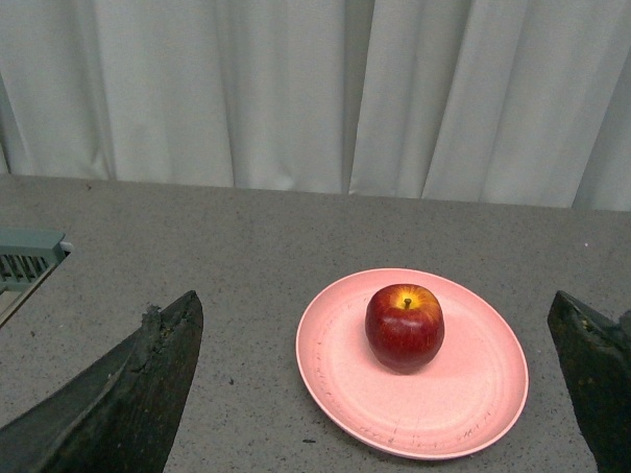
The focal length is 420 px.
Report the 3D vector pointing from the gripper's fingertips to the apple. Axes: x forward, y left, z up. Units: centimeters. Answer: 27.6, -5.4, -6.6
